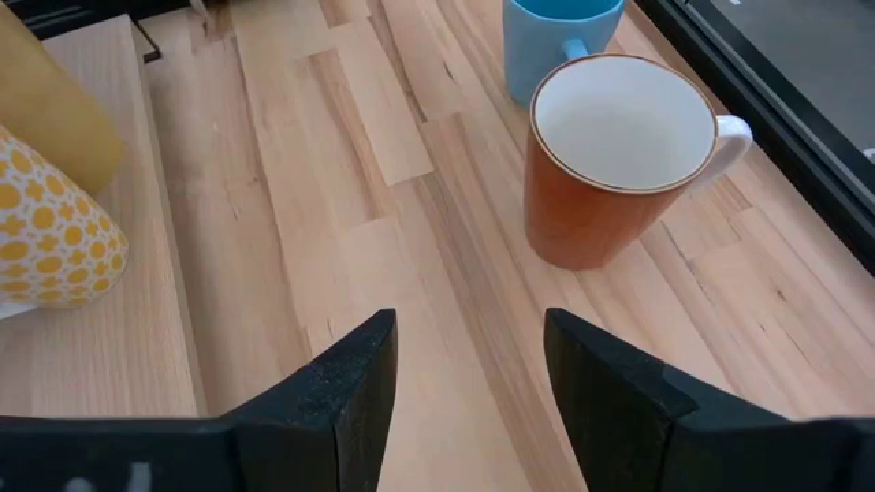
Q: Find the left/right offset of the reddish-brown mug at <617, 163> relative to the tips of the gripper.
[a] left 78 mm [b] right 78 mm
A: b
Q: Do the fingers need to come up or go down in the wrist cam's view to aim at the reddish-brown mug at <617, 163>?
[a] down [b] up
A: b
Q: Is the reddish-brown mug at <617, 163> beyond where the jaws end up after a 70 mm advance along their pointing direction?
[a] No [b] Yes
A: b
